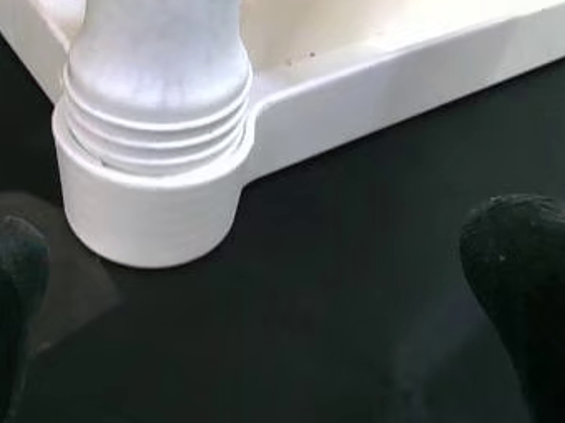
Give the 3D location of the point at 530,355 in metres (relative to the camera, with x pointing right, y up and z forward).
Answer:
(0.031, -0.018, 0.089)

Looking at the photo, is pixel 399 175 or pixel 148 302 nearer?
pixel 148 302

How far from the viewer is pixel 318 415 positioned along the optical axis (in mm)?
172

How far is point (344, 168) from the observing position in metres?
0.24

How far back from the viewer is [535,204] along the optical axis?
98 millimetres

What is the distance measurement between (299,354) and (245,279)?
0.088 ft

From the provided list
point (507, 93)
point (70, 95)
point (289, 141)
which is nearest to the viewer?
point (70, 95)

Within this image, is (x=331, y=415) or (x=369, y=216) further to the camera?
(x=369, y=216)

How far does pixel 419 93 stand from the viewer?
247mm

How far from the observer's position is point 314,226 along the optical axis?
0.21 metres

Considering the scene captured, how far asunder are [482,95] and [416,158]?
6.0 cm

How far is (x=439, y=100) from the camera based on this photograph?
0.26 metres

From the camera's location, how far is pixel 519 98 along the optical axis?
29.3 cm

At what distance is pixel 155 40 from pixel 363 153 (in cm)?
11.4

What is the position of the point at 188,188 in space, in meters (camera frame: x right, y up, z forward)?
(-0.023, 0.006, 0.168)

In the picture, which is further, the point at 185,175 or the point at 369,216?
the point at 369,216

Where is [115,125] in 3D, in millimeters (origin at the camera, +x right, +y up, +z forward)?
(-39, 20, 156)

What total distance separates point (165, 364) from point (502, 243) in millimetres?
102

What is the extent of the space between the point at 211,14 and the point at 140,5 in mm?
16

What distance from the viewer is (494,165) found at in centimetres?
25.7

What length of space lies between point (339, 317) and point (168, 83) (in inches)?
3.25

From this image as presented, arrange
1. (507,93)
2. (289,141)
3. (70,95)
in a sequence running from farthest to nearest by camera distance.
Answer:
(507,93) > (289,141) > (70,95)

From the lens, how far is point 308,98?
0.20 meters
